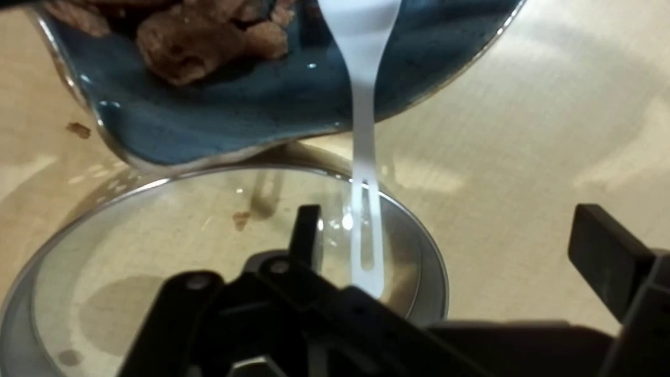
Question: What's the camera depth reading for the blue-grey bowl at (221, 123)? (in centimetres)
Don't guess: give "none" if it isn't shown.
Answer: 16 centimeters.

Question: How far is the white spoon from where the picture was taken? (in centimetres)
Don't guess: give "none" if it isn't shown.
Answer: 17 centimeters.

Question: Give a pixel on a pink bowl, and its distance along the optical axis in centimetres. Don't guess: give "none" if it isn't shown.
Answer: none

